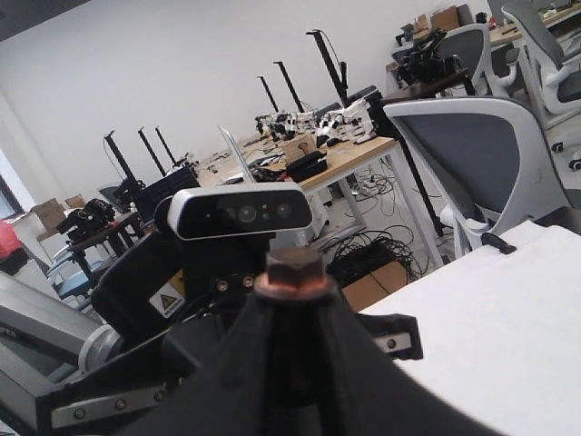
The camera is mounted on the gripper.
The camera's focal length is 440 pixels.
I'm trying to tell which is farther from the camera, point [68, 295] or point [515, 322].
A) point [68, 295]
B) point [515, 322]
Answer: A)
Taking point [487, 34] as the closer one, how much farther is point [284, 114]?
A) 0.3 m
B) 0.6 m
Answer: B)
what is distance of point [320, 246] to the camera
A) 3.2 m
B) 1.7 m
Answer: A)
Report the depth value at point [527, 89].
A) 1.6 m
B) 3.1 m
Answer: B)
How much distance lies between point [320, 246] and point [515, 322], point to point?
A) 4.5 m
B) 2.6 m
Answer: B)
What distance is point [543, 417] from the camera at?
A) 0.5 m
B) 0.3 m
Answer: A)
